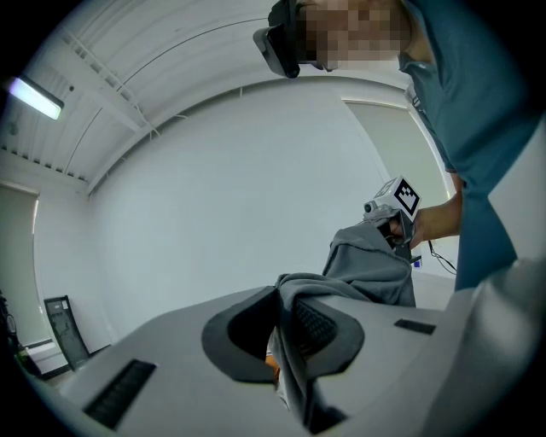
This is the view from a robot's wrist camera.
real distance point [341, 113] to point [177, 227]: 167.3 cm
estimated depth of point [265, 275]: 77.2 cm
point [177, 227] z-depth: 86.3 cm
